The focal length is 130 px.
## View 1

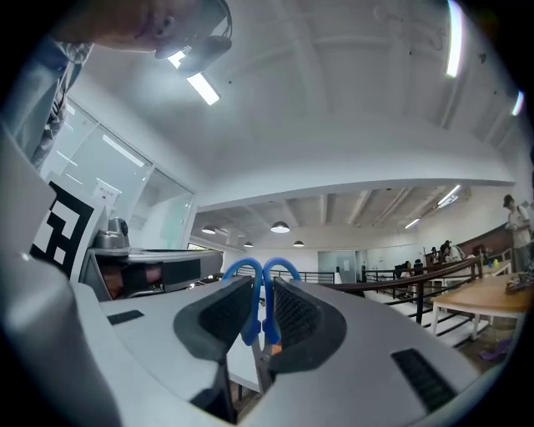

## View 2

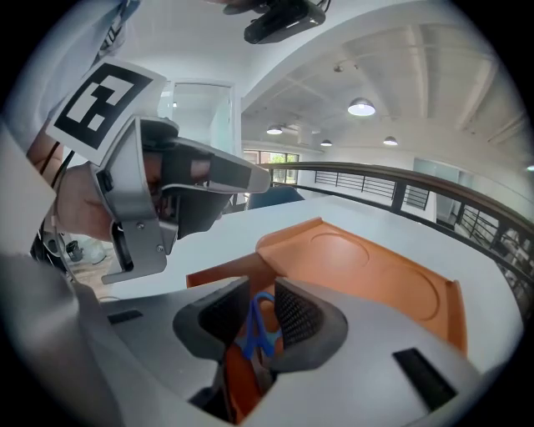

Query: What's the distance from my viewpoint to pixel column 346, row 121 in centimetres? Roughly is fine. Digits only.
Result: 423
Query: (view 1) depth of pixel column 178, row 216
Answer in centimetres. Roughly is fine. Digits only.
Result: 206
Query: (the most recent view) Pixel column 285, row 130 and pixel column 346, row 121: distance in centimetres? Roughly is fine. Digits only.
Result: 305
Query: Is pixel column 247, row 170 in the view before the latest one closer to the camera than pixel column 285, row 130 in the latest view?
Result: Yes
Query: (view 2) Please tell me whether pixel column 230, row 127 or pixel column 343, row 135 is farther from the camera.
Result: pixel column 343, row 135
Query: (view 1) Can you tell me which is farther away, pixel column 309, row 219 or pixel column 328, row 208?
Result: pixel column 309, row 219
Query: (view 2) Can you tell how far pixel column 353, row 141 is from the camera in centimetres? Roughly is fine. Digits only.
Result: 478
